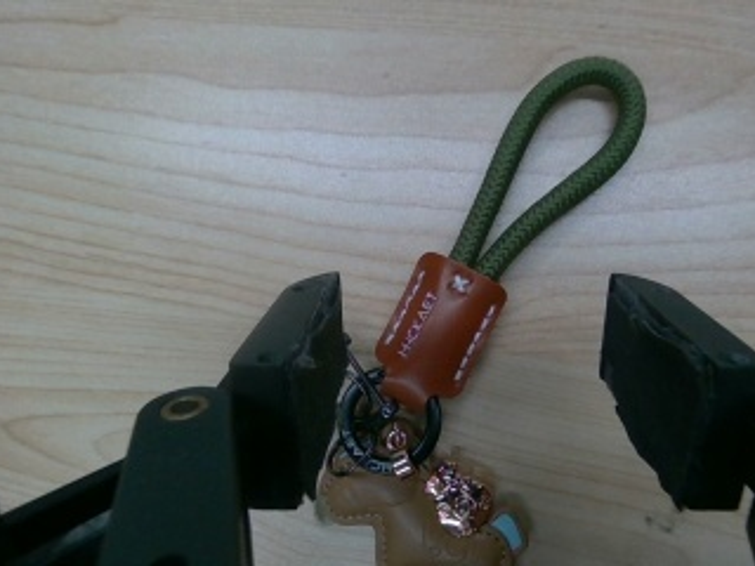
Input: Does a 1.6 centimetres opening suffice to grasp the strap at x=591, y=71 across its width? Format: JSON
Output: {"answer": false}
